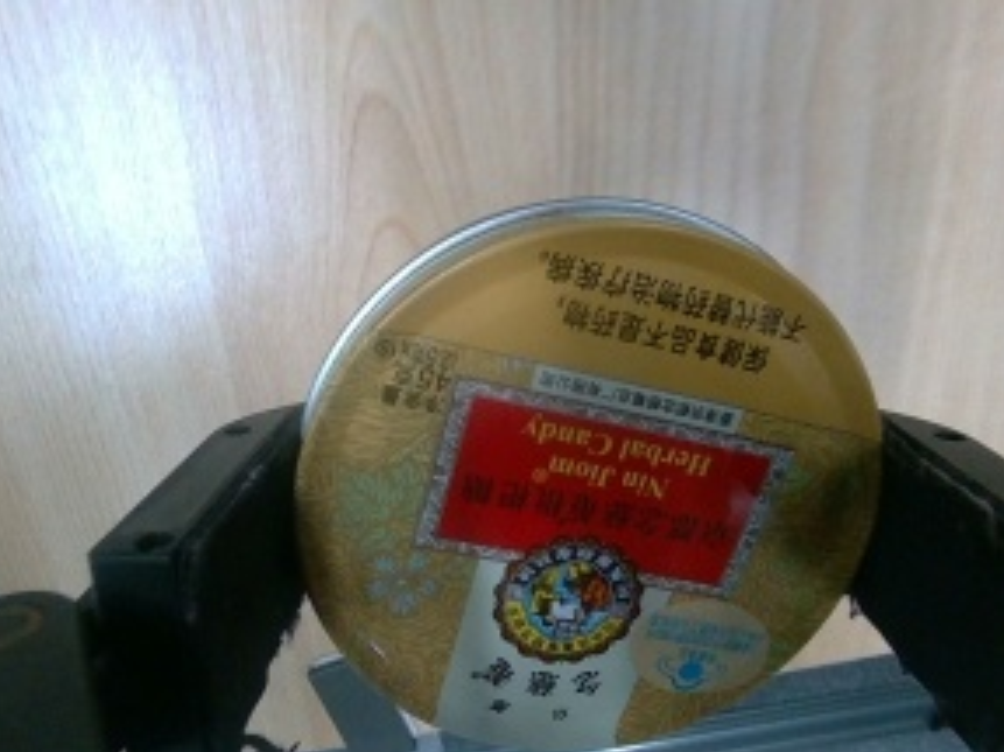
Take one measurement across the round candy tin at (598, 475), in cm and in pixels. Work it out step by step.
Physical span ≈ 6.1 cm
Opposite edges: (299, 475), (876, 475)
Apparent span = 876 − 299 = 577 px
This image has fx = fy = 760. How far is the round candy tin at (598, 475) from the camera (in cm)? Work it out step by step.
Depth = focal length × physical span / apparent span = 760 × 6.1 / 577 = 8.0 cm
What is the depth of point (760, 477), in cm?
7.9
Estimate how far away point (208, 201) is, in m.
0.186
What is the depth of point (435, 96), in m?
0.184
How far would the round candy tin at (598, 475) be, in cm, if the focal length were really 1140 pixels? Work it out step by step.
Depth = focal length × physical span / apparent span = 1140 × 6.1 / 577 = 12.1 cm
